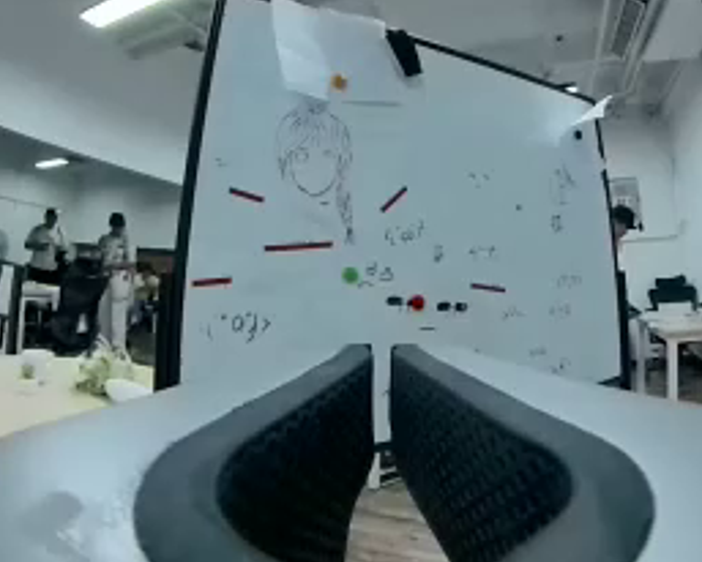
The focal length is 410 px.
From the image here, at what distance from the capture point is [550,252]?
101.8 centimetres

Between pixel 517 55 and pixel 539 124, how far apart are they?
3.34 metres

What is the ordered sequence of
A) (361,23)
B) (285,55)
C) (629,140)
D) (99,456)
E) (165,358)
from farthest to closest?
(629,140) → (361,23) → (285,55) → (165,358) → (99,456)

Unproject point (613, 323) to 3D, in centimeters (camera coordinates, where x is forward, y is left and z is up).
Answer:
(113.1, -76.2, -16.3)

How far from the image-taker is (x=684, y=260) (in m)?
3.86

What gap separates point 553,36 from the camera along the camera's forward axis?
10.446 ft

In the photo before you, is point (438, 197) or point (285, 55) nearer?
point (285, 55)

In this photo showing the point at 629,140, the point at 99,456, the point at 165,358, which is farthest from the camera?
the point at 629,140

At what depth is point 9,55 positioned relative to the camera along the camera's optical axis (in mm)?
2892

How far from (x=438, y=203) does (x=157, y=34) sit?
13.434ft

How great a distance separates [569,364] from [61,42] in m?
4.98

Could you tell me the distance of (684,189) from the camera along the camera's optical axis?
3673 millimetres

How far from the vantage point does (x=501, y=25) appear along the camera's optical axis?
3.10 m

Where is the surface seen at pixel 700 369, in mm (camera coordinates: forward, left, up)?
(3560, -3452, -1136)

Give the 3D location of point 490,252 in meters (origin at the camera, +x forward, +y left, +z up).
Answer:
(0.929, -0.319, 0.057)

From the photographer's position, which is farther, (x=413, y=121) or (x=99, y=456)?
(x=413, y=121)

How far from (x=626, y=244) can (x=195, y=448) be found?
17.073ft

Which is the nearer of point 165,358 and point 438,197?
point 165,358

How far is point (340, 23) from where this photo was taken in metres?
0.77

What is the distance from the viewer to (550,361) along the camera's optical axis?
1008mm

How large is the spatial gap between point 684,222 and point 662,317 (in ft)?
6.57

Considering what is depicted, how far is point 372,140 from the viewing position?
2.631 feet

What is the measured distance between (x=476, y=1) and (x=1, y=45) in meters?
4.44
